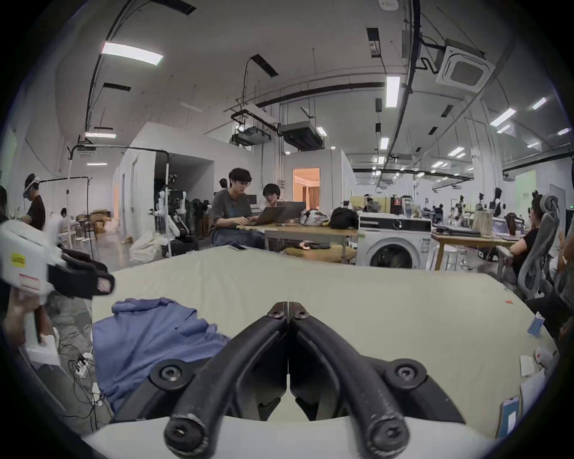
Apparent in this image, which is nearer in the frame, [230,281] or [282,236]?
[230,281]

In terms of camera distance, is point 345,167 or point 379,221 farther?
point 345,167

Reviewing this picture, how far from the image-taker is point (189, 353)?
0.925ft

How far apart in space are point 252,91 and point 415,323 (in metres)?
6.933

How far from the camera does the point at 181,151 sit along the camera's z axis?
3.730 m

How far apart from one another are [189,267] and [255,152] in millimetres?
6327

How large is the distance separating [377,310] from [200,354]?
0.543 m

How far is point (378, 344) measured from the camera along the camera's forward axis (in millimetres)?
324

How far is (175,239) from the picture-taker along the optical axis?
2649mm

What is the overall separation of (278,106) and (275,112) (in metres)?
0.287

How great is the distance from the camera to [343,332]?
0.393m

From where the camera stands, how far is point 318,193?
21.146 ft

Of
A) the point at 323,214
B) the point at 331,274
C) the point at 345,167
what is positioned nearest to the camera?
the point at 331,274

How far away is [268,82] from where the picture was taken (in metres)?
4.233

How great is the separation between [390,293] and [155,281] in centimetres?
102.5

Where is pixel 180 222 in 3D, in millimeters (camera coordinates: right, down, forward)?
(-1954, -133, 2723)

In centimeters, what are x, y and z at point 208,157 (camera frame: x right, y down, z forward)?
(-235.4, -217.8, 447.4)

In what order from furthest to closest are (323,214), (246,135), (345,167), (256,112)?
(345,167) → (246,135) → (256,112) → (323,214)

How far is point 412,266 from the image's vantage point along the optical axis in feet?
3.429

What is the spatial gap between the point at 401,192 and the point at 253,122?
7024 millimetres

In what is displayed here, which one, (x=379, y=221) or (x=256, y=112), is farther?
(x=256, y=112)

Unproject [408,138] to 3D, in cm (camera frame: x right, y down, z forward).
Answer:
(575.8, -429.4, 590.9)

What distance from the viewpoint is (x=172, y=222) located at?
256.3 cm
